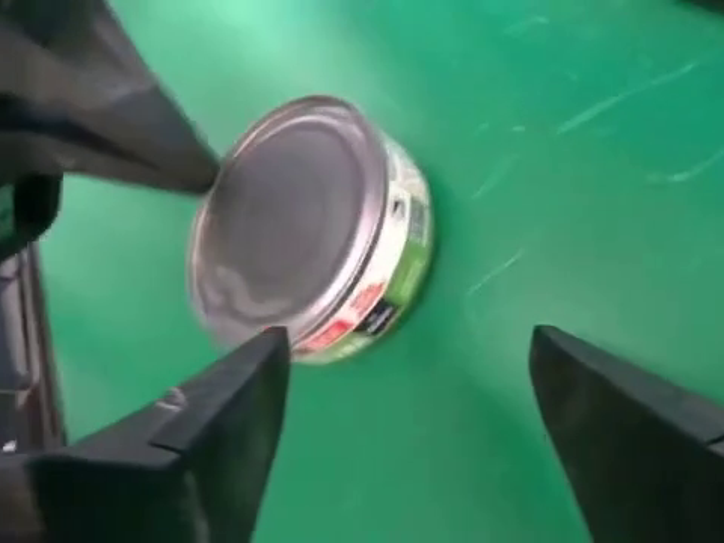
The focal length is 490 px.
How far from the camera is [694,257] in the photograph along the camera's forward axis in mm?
114

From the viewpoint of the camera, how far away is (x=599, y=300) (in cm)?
12.5

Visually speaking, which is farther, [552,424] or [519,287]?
[519,287]

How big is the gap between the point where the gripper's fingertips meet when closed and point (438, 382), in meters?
0.04

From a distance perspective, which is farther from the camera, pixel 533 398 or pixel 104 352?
pixel 104 352

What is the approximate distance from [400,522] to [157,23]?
0.37 m

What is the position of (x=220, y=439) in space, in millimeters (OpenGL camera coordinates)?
(-19, -23, -68)

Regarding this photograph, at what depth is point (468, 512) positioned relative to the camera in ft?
0.43

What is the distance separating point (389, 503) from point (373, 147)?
4.12 inches

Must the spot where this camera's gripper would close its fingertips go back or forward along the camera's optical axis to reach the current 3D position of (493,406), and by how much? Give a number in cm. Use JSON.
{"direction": "forward", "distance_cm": 2.5}

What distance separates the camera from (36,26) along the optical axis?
0.14m

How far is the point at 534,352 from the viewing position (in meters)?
0.11

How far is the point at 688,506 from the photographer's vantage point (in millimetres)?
62

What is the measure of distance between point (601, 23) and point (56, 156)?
17.6 cm

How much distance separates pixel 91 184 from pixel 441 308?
29.9 centimetres

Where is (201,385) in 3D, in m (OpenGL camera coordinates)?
(-0.025, -0.018, -0.077)

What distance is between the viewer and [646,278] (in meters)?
0.12

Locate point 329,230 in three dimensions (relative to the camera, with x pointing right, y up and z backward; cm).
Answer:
(-0.9, 1.2, -14.2)

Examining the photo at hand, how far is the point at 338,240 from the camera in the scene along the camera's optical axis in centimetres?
13.9

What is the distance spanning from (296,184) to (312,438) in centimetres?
8.6

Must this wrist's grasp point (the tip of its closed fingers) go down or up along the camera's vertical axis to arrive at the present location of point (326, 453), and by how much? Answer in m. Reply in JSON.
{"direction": "down", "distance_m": 0.042}

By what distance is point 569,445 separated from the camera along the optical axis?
0.299 feet

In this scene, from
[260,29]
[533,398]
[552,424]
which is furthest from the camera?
[260,29]

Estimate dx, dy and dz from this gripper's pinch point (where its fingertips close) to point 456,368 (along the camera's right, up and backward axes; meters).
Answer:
(0.014, -0.010, -0.035)

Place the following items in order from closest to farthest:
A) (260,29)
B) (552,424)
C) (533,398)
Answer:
(552,424) → (533,398) → (260,29)

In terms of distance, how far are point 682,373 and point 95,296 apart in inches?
11.71

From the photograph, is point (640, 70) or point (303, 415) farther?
point (303, 415)
